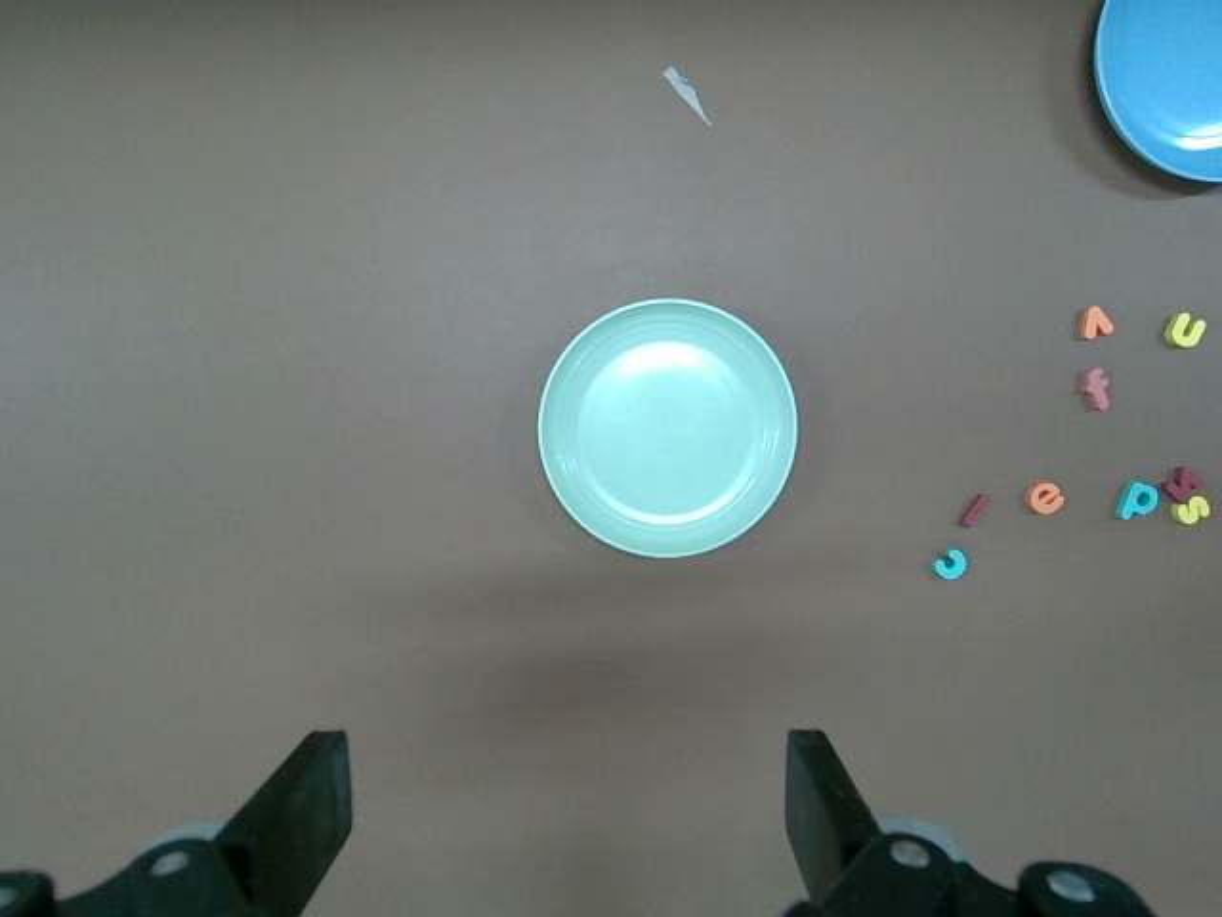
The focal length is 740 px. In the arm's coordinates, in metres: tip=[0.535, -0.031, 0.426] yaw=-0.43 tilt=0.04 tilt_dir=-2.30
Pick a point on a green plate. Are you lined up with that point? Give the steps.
Green plate: pixel (669, 415)
Where the gripper would land: (610, 480)
Error right in the picture ≈ 0.048 m
Error up in the picture ≈ 0.049 m
Picture right, in the arm's axes = (cos(yaw), sin(yaw)) = (cos(-0.43), sin(-0.43)) = (0.909, -0.417)
Picture up, in the arm's axes = (-sin(yaw), cos(yaw)) = (0.417, 0.909)
Move = error right × picture right + error up × picture up = 0.048 × (0.909, -0.417) + 0.049 × (0.417, 0.909) = (0.064, 0.025) m
Target = tip + move = (0.535, -0.031) + (0.064, 0.025) = (0.599, -0.006) m
Distance to move = √(0.064² + 0.025²) = 0.069 m
Lined up (within 0.02 m)? 0.069 ≥ 0.02, so no
